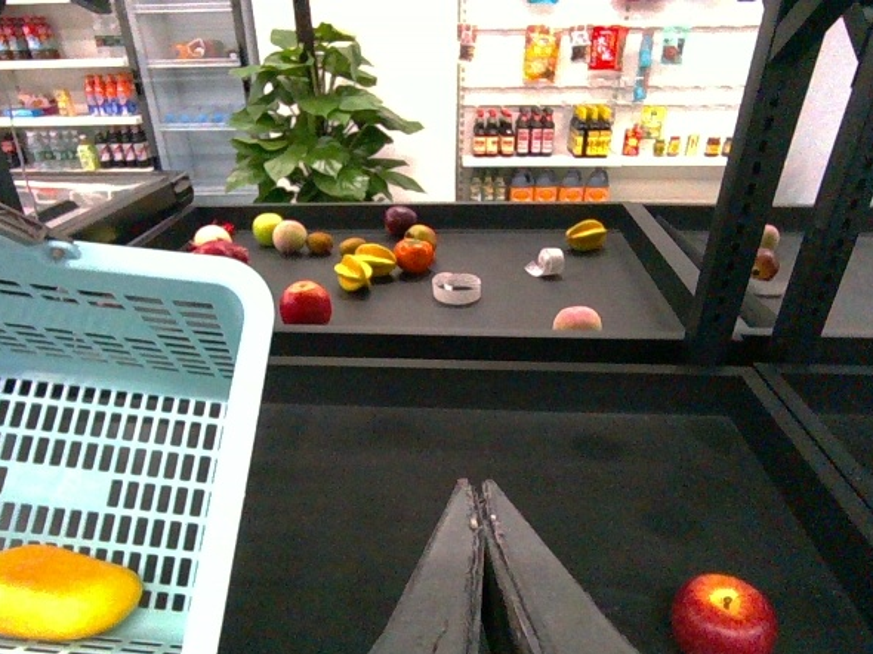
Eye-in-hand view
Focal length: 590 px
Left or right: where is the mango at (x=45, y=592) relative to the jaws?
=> Left
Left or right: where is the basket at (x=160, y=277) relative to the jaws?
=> Left
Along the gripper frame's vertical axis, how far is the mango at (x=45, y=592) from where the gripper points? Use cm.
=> Down: 26.8 cm
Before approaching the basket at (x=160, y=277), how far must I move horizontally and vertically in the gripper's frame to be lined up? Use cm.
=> Left: 15.6 cm; down: 5.9 cm
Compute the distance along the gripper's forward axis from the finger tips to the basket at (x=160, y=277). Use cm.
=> 24.5 cm
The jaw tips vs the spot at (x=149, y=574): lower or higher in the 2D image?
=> Higher
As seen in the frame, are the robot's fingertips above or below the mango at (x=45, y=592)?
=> Above
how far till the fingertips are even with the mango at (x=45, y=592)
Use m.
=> 0.191 m
